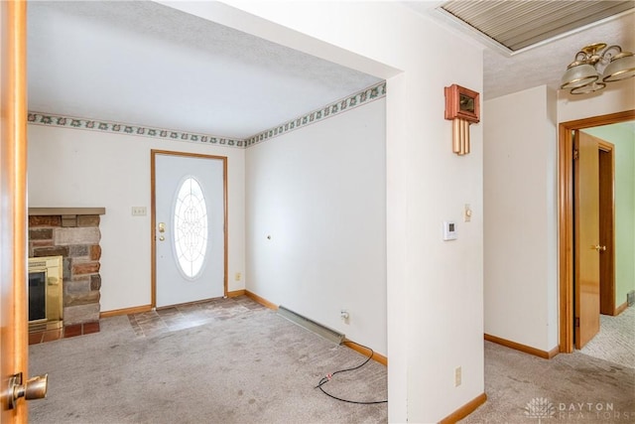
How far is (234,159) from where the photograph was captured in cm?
481

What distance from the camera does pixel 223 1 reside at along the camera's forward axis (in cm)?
113

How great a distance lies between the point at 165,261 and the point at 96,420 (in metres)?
2.40

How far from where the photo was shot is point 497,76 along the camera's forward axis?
8.44ft

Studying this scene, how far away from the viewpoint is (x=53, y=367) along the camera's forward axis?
2666 millimetres

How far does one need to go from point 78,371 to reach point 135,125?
271 cm

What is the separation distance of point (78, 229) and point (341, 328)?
305 centimetres

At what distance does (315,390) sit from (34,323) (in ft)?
10.1

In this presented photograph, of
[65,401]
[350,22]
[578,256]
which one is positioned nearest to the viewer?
[350,22]

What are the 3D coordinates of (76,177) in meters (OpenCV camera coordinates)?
(-2.70, -0.39, 3.73)

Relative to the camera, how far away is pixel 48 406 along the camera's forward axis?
7.08 feet

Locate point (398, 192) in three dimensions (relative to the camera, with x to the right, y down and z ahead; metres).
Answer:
(0.42, -0.10, 1.72)

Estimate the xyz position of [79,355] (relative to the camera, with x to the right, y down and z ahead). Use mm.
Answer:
(-2059, 1247, 2877)

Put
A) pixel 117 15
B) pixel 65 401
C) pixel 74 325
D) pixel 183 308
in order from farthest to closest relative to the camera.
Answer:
pixel 183 308 → pixel 74 325 → pixel 65 401 → pixel 117 15

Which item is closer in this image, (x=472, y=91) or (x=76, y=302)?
(x=472, y=91)

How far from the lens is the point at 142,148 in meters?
4.12

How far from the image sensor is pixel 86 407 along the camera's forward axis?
2.15m

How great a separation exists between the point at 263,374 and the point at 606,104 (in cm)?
344

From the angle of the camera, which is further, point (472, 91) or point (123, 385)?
point (123, 385)

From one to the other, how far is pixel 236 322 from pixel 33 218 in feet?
7.76

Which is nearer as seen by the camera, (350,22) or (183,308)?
(350,22)

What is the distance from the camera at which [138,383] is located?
2428 mm

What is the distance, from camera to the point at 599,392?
88.9 inches
